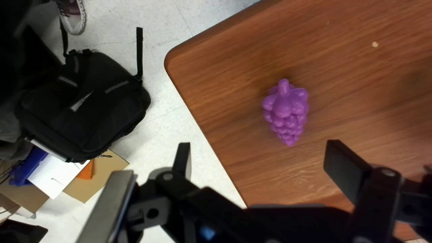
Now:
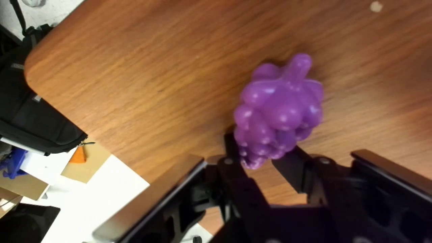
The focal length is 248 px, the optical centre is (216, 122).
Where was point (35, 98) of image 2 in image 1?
[73, 107]
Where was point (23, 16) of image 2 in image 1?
[68, 40]
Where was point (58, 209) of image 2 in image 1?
[46, 230]
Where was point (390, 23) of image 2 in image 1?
[382, 53]
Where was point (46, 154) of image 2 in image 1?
[67, 160]
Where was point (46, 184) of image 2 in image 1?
[47, 197]
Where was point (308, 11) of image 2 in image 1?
[341, 43]
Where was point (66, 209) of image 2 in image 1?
[51, 232]
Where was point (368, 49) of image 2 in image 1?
[370, 66]
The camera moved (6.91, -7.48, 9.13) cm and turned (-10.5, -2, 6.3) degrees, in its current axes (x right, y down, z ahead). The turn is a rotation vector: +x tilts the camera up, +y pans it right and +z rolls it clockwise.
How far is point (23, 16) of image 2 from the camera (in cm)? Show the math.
In image 1: (68, 40)
Lens distortion: small
Without the rotation = (68, 40) rotated by (10.5, 2, -6.3) degrees = (58, 6)
Shift in x = 58 - 23 = 35 px
Pixels from centre = 58 - 216 = -158 px
Depth = (focal length × move right - pixels from centre × move ahead) / shift = (248 × 6.91 - (-158) × 9.13) / 35 = (1713.68 - (-1442.54)) / 35 = 3156.22 / 35 = 90.2 cm
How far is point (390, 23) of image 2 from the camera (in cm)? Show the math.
In image 1: (382, 53)
Lens distortion: small
Without the rotation = (382, 53) rotated by (10.5, 2, -6.3) degrees = (397, -23)
Shift in y = -23 - 23 = -46 px
Pixels from centre = -23 - 122 = -145 px
Depth = (focal length × move down - pixels from centre × move ahead) / shift = (248 × (-7.48) - (-145) × 9.13) / (-46) = (-1855.04 - (-1323.85)) / (-46) = -531.19 / (-46) = 11.5 cm
